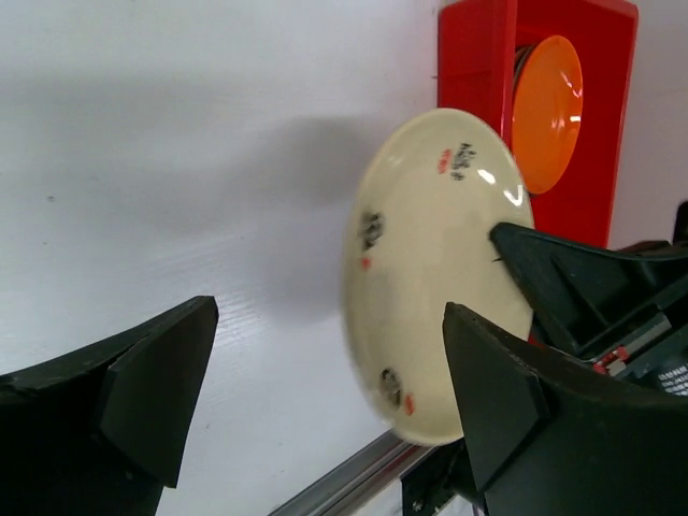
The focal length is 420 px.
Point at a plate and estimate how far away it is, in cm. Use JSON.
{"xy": [430, 269], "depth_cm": 20.8}
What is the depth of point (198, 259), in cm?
26.7
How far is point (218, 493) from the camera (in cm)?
31.3
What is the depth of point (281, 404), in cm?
33.6
